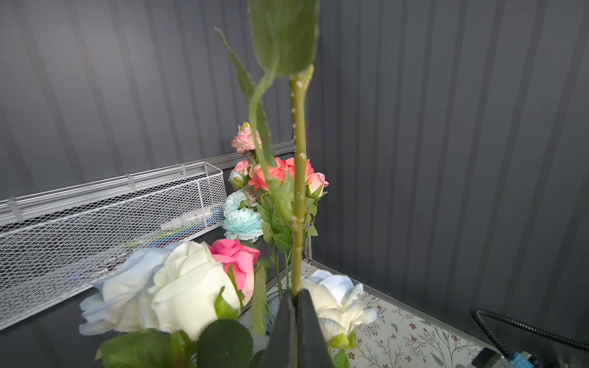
Is the separation between the rose stem at x=298, y=191 and the camera under 200 millimetres? Format: JSON -> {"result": true}
How far would I have to move to get from pixel x=457, y=234 to the rose stem at x=298, y=191 in a straight line (millimetres)? Roughly is fine. Format: JSON -> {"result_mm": 625}
Seen from the camera, which is farther off, pixel x=448, y=348 or pixel x=150, y=146? Format: JSON -> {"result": "pixel x=448, y=348"}
How far back from the lens is pixel x=449, y=307 (millimetres)? Roughly is fine. Format: JSON -> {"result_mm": 603}
What's farther from the viewpoint: pixel x=377, y=123 or pixel x=195, y=121? Format: JSON -> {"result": "pixel x=377, y=123"}
Is the separation between pixel x=536, y=300 and the camera under 300 millimetres? Format: JSON -> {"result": false}
In this picture, how far from the camera is pixel x=457, y=234 (millimetres)? Roughly is fine. Format: JSON -> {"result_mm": 539}
